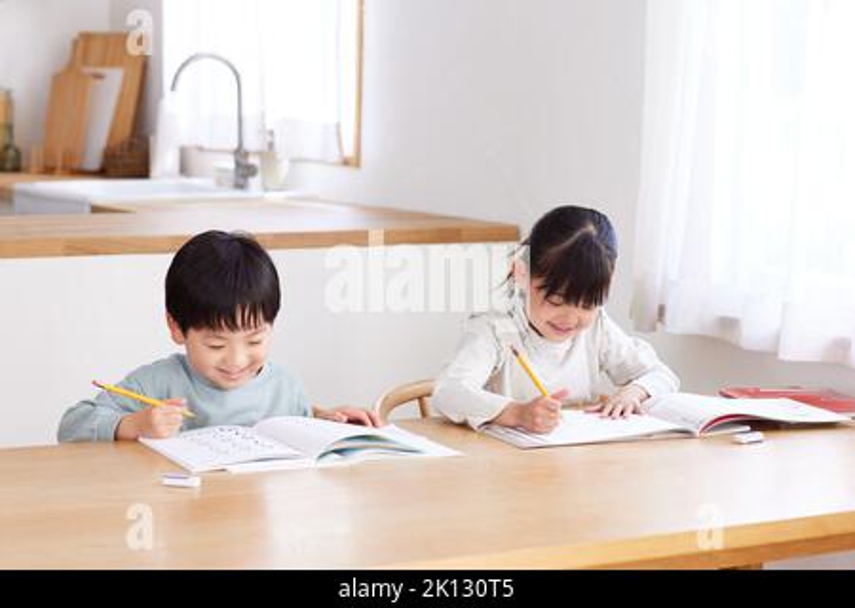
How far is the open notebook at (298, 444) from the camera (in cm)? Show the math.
Edge pixels: (141, 440), (458, 454)
Actual size ~ 39.6 cm
Apparent size = sqrt((458 - 141)**2 + (454 - 440)**2) = 317 px
Focal length ~ 1570 px
Depth = focal length * actual size / apparent size = 1570 * 39.6 / 317 = 196.1 cm
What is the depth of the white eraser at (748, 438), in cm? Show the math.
Edge pixels: (733, 439), (764, 436)
Actual size ~ 4.3 cm
Apparent size = sqrt((764 - 733)**2 + (439 - 436)**2) = 31 px
Depth = focal length * actual size / apparent size = 1570 * 4.3 / 31 = 217.8 cm
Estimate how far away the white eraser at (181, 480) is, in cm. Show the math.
Edge pixels: (161, 478), (201, 482)
Actual size ~ 4.5 cm
Apparent size = sqrt((201 - 161)**2 + (482 - 478)**2) = 40 px
Depth = focal length * actual size / apparent size = 1570 * 4.5 / 40 = 176.6 cm
